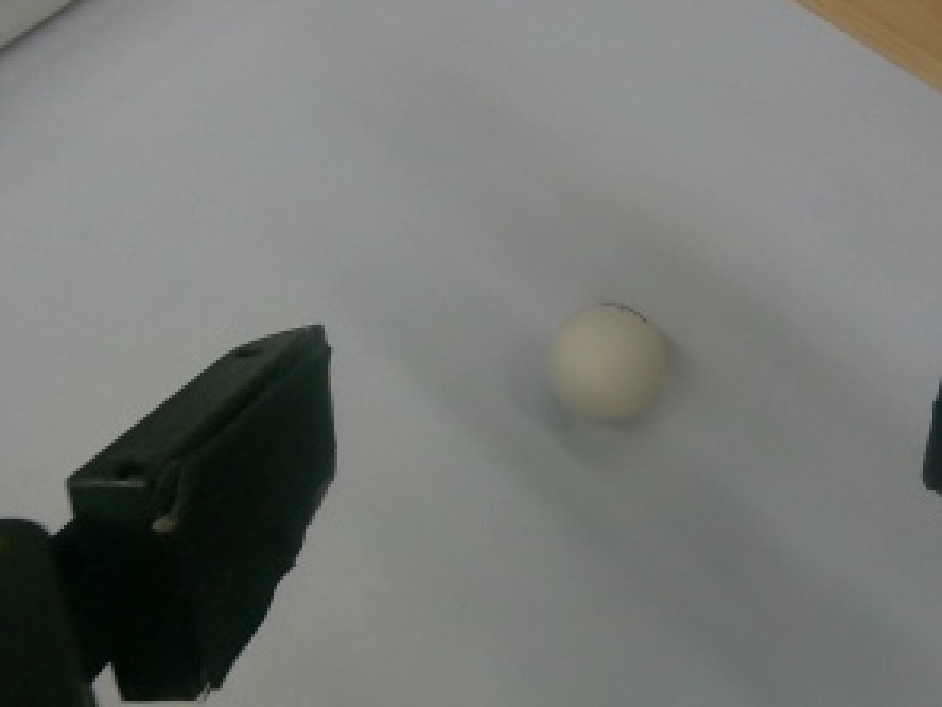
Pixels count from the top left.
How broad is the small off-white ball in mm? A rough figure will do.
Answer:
37
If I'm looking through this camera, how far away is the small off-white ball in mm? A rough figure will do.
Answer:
219
